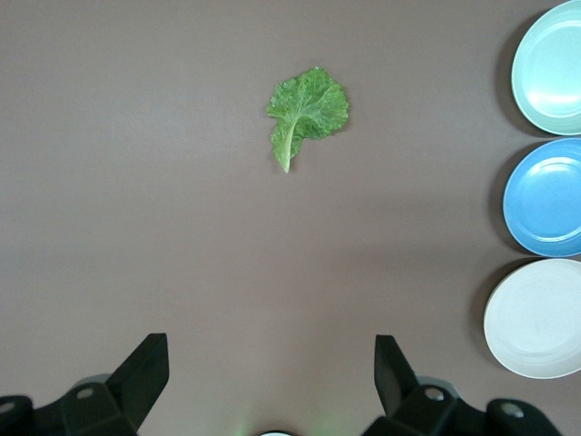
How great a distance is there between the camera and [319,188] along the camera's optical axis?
0.611 meters

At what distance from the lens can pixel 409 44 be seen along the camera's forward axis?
1.850ft

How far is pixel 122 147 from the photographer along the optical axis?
23.97 inches

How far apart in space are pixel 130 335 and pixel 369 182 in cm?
53.5

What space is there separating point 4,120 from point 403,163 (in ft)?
2.274

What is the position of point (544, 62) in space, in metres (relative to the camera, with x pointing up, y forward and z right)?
(0.252, 0.550, 0.395)

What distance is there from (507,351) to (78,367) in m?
0.821

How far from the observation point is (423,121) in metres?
0.584

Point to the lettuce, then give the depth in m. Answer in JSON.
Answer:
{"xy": [307, 109], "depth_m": 0.569}

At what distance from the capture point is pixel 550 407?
0.670 metres

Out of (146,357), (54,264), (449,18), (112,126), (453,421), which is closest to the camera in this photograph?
(453,421)

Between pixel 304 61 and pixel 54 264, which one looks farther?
pixel 54 264

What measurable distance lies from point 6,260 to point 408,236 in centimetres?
74.2

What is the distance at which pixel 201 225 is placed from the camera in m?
0.629

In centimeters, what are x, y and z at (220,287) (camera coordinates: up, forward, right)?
(-12.1, 65.0, -13.5)

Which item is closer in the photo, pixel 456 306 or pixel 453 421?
pixel 453 421

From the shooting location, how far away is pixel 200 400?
69.4cm

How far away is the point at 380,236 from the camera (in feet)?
2.042
